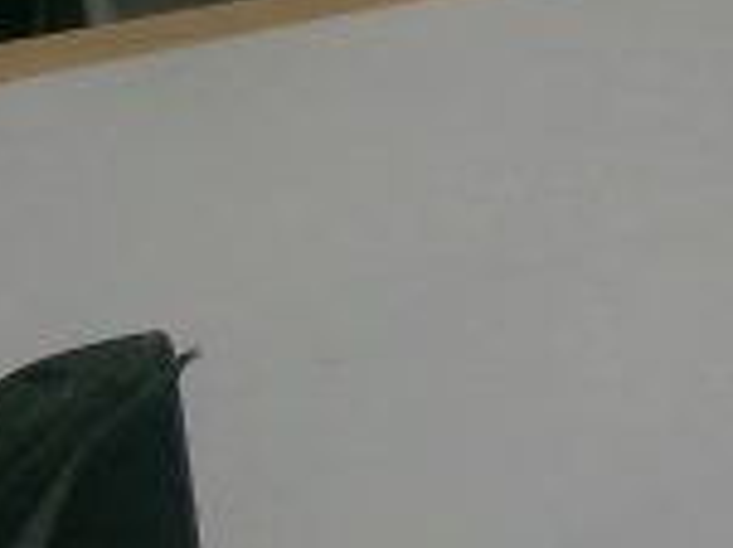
Question: Let me know the depth of point (269, 50). No need to be exact.
Answer: The camera is 409 millimetres from point (269, 50).

Question: Tell me how far it is between point (75, 104) and point (415, 288). No need to be exact.
Answer: My estimate is 165 millimetres.

Question: How much farther into the scene does point (55, 46) lie than point (75, 104)? No need to be exact.
Answer: Estimated 103 millimetres.

Question: How far is point (182, 516) from where the picture was taken? No need to be exact.
Answer: Point (182, 516) sits about 91 millimetres away.

Question: Is point (415, 288) at less than 630 millimetres from the camera? Write 1 for yes and 0 for no.
Answer: 1

Question: Distance from camera to point (458, 298): does it exceed 400 millimetres? Write 1 for yes and 0 for no.
Answer: 0

Question: For this image, determine the depth of point (652, 385). No need to be exact.
Answer: Looks like 225 millimetres.

